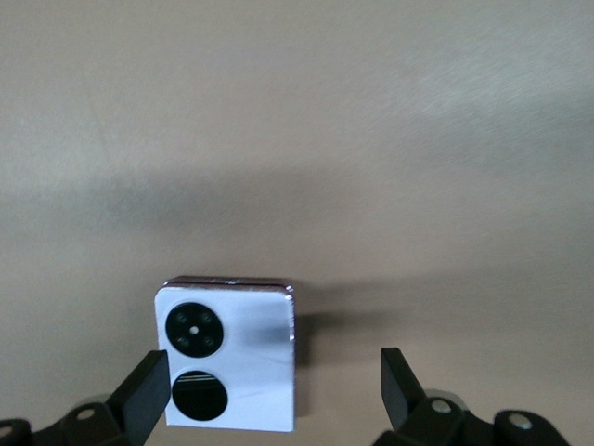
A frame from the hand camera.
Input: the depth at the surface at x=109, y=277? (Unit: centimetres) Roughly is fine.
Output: 20 cm
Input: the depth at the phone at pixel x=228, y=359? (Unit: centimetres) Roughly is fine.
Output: 19 cm
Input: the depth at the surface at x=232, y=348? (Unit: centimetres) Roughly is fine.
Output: 19 cm
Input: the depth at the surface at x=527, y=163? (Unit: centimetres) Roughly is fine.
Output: 17 cm
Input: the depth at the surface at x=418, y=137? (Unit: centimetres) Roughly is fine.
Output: 17 cm
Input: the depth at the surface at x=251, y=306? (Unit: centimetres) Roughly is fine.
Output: 18 cm
